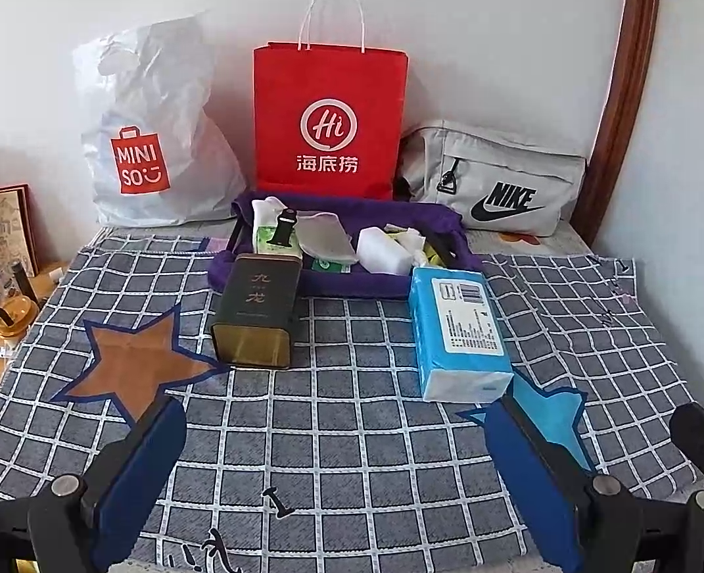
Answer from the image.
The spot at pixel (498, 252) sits 64.8 cm from the camera.
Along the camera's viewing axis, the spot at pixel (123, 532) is 6.5 cm out.
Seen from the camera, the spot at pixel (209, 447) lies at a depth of 33.2 cm.
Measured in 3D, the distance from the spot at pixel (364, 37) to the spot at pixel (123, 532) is 73.1 cm.
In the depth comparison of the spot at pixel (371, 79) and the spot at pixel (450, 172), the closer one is the spot at pixel (371, 79).
